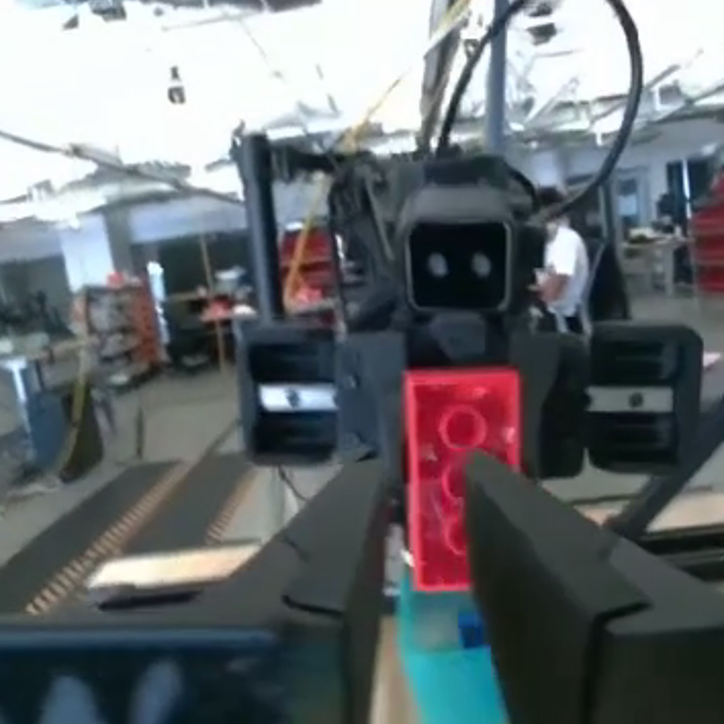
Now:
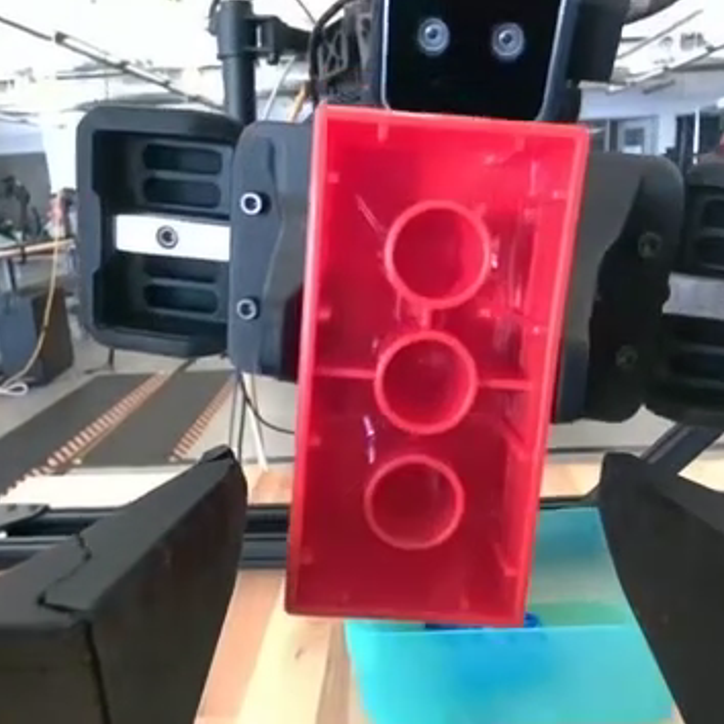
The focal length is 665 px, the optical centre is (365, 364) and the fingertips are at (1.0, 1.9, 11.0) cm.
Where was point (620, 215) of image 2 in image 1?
[551, 374]
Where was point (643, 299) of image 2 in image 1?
[573, 410]
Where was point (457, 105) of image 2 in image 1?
[456, 304]
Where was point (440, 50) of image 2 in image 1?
[443, 272]
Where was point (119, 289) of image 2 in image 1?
[265, 433]
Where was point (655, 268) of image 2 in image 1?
[577, 394]
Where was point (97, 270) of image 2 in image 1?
[255, 426]
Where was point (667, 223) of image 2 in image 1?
[581, 367]
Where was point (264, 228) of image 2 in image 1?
[359, 395]
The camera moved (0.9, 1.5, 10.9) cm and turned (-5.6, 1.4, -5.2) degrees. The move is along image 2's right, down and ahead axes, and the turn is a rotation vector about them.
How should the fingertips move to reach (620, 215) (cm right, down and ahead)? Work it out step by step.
Same point in image 1: (551, 374)
Lens distortion: small
With the camera's turn undone = (551, 374) rotated by (5.6, -1.4, 5.2) degrees = (535, 325)
Parallax in y = 325 - 215 = 110 px
Pixels from centre = 325 - 364 = -39 px
Depth = (focal length × move down - pixels from centre × move ahead) / parallax = (665 × 1.5 - (-39) × 10.9) / 110 = (997.5 - (-425.1)) / 110 = 1422.6 / 110 = 12.9 cm
Right of the camera = (x - centre x) × depth / focal length = (620 - 365) × 12.9 / 665 = 4.9 cm
Down from the camera = (y - centre y) × depth / focal length = (215 - 364) × 12.9 / 665 = -2.9 cm
From the fingertips = (right, down, depth) - fingertips = (4.9, -2.9, 12.9) - (1.0, 1.9, 11.0) = (3.9, -4.8, 1.9) cm
Is that point where the fingertips would close? no
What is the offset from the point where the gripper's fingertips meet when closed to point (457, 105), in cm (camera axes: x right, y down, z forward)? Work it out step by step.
Same point in image 1: (456, 304)
Lens distortion: small
With the camera's turn undone = (456, 304) rotated by (5.6, -1.4, 5.2) degrees = (449, 246)
Parallax in y = 246 - 105 = 141 px
Pixels from centre = 246 - 364 = -118 px
Depth = (focal length × move down - pixels from centre × move ahead) / parallax = (665 × 1.5 - (-118) × 10.9) / 141 = (997.5 - (-1286.2)) / 141 = 2283.7 / 141 = 16.2 cm
Right of the camera = (x - centre x) × depth / focal length = (457 - 365) × 16.2 / 665 = 2.2 cm
Down from the camera = (y - centre y) × depth / focal length = (105 - 364) × 16.2 / 665 = -6.3 cm
From the fingertips = (right, down, depth) - fingertips = (2.2, -6.3, 16.2) - (1.0, 1.9, 11.0) = (1.2, -8.2, 5.2) cm
Is that point where the fingertips would close? no
